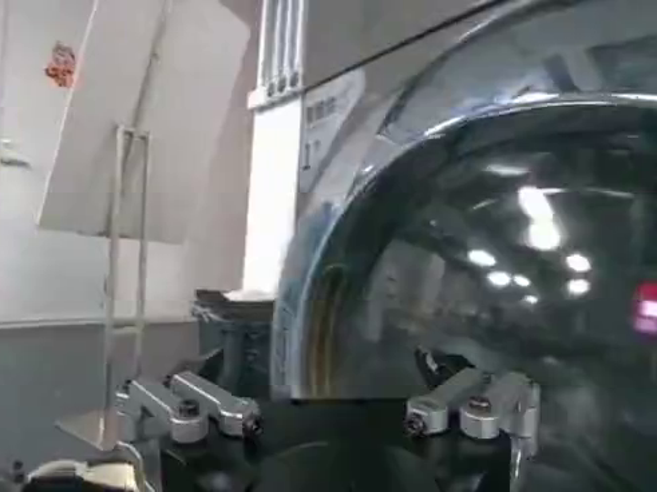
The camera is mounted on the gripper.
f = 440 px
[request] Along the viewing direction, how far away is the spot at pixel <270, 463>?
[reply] 0.4 feet
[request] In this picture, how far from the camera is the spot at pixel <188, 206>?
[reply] 5.3 feet
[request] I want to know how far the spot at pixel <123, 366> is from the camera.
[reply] 6.5 feet
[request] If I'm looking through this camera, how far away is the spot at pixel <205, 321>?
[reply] 5.7 feet
